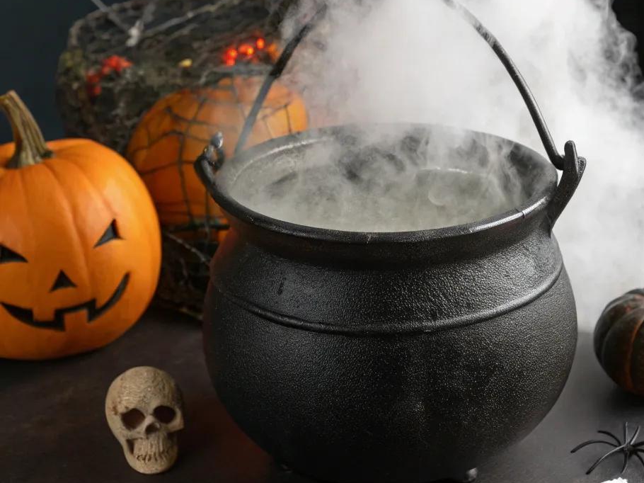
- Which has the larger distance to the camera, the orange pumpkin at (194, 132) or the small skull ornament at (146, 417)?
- the orange pumpkin
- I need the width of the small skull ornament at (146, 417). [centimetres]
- 5.0 centimetres
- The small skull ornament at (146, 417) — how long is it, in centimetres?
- 7.2 centimetres
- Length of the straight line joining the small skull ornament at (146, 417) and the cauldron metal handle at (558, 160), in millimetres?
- 319 millimetres
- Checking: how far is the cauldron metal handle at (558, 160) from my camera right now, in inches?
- 43.2 inches
